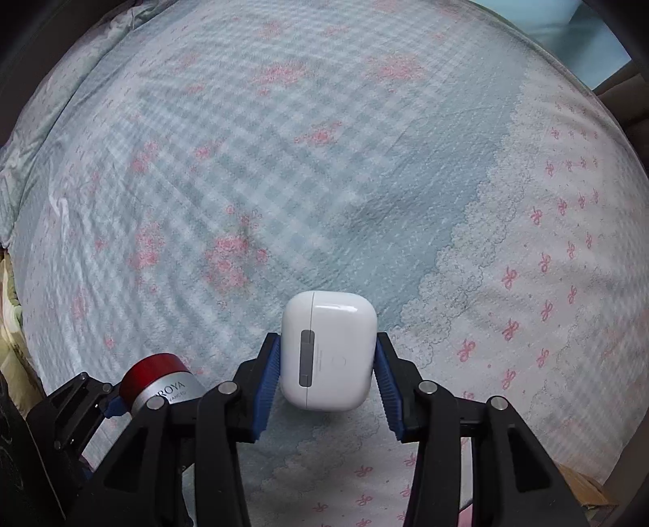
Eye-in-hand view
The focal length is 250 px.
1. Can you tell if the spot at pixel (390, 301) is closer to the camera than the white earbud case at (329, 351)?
No
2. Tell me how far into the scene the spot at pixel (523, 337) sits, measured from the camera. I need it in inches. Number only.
5.6
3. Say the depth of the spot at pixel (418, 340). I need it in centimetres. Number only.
15.4
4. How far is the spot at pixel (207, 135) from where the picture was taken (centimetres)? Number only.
17.7
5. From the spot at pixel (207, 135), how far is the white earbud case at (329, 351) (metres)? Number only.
0.204
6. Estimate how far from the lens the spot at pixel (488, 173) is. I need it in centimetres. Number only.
15.1
